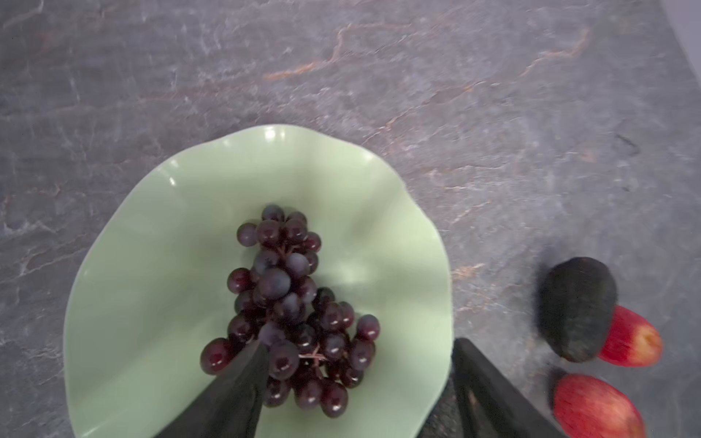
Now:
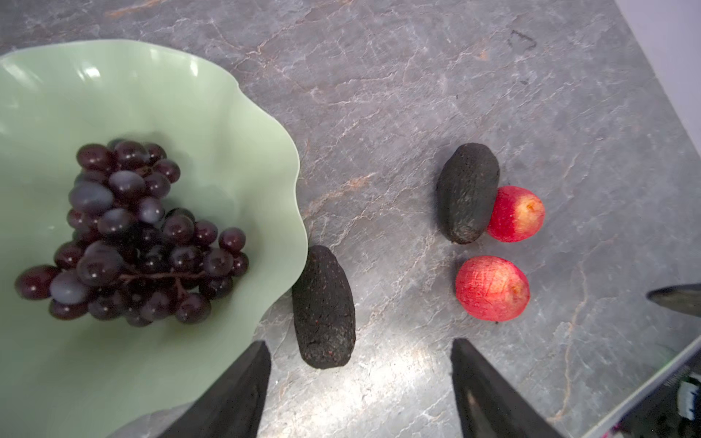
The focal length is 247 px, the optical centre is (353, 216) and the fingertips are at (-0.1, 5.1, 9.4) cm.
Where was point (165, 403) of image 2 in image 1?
out of view
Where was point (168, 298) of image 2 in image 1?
[320, 388]
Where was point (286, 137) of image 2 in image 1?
[437, 240]
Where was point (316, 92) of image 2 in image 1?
[435, 174]
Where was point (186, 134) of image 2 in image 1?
[331, 208]
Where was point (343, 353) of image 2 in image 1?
out of view
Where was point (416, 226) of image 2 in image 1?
[517, 326]
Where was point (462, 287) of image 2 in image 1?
[566, 407]
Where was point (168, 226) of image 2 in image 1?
[327, 315]
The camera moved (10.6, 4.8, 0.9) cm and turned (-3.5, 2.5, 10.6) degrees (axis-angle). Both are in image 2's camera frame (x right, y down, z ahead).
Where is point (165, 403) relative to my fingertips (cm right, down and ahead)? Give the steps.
In image 1: out of view, so can't triangulate
Estimated depth ≈ 13.2 cm
Right of the camera ≈ -10.1 cm
Down from the camera ≈ 9.4 cm
Offset = (right, down, depth) − fingertips = (-10.1, 9.4, 13.2) − (-0.1, 5.1, 9.4) = (-10.0, 4.3, 3.8) cm
Is that point where the fingertips would close? no
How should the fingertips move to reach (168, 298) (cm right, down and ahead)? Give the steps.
In image 1: (320, 388)
Lens distortion: small
With the camera's turn undone = (320, 388) rotated by (3.5, -2.5, -10.6) degrees = (340, 371)
Parallax in x = 340 − 168 = 172 px
Pixels from centre = 340 − 353 = -13 px
Depth = (focal length × move right − pixels from centre × move ahead) / parallax = (247 × 10.6 − (-13) × 0.9) / 172 = (2618.2 − (-11.7)) / 172 = 2629.9 / 172 = 15.3 cm
Right of the camera ≈ -11.5 cm
Down from the camera ≈ 4.8 cm
Offset = (right, down, depth) − fingertips = (-11.5, 4.8, 15.3) − (-0.1, 5.1, 9.4) = (-11.4, -0.3, 5.9) cm
Is that point where the fingertips would close? no
